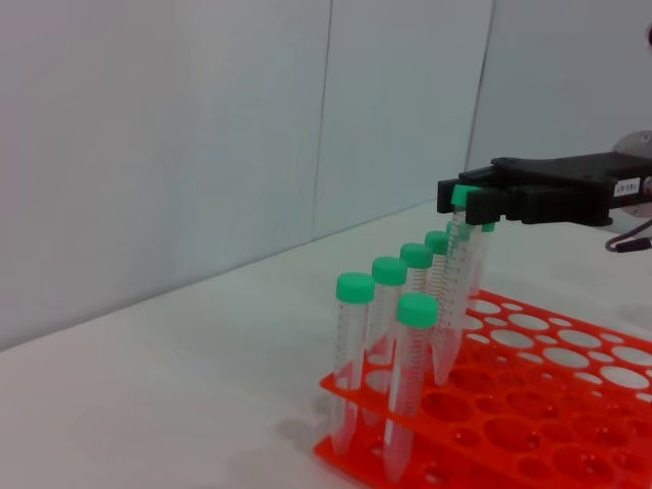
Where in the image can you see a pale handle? I can't see the pale handle here.
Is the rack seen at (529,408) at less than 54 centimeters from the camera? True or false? True.
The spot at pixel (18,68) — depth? 41.2 centimeters or so.
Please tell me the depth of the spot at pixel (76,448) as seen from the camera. It's roughly 36.4 centimeters from the lens.
